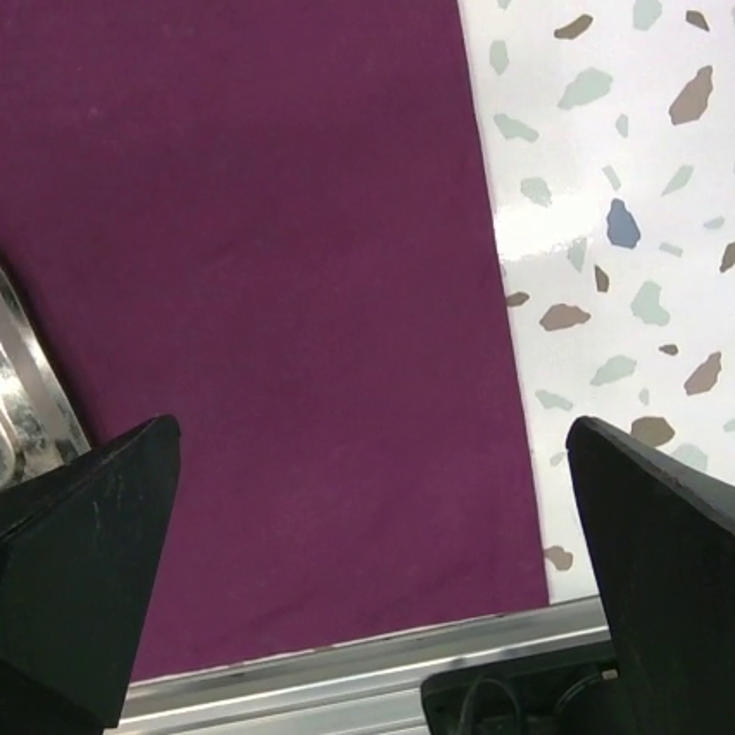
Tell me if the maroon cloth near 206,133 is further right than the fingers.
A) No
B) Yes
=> A) No
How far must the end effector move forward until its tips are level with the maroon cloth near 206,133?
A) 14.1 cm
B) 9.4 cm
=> A) 14.1 cm
